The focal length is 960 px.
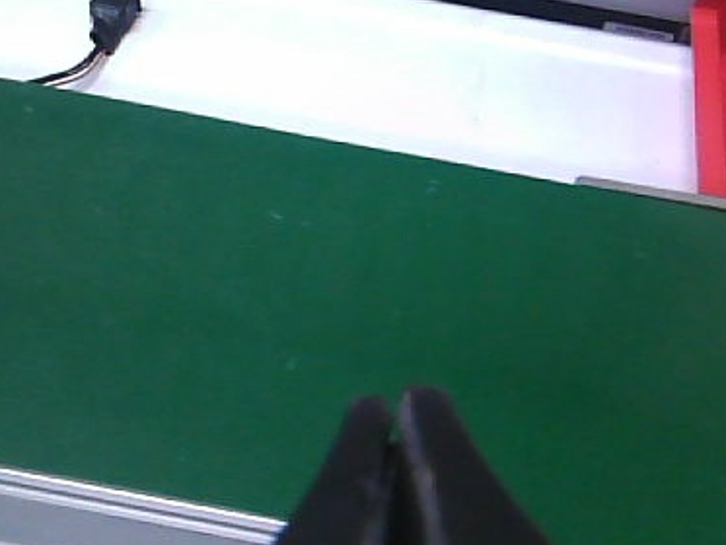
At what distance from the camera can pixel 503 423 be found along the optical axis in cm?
30.8

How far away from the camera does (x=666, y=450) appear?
0.307 metres

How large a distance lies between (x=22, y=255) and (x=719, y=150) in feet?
0.981

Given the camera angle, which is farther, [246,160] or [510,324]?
[246,160]

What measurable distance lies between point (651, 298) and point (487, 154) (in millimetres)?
147

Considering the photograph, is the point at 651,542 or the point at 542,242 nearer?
the point at 651,542

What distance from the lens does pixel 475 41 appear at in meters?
0.506

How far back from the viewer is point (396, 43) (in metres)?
0.502

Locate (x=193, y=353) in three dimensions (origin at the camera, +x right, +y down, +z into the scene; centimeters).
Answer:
(-5.5, 2.6, 31.5)

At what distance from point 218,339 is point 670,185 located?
0.250 metres

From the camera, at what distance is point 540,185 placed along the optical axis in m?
0.361

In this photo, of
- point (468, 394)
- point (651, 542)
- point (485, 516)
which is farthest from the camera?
point (468, 394)

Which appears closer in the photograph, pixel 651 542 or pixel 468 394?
pixel 651 542

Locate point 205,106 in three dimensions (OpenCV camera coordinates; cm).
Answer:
(-7.7, -8.2, 46.8)

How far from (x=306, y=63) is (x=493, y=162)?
0.365ft

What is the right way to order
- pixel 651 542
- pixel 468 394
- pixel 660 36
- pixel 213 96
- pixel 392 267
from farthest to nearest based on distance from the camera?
pixel 660 36 → pixel 213 96 → pixel 392 267 → pixel 468 394 → pixel 651 542

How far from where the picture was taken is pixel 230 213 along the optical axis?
0.346 meters

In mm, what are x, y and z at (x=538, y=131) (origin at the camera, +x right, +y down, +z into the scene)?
(88, -70, 473)

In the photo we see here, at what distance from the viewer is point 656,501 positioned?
0.297 meters

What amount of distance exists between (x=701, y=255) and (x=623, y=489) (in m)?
0.098

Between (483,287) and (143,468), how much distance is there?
0.127 meters

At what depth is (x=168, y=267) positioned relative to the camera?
0.332 m

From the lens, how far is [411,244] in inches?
13.52
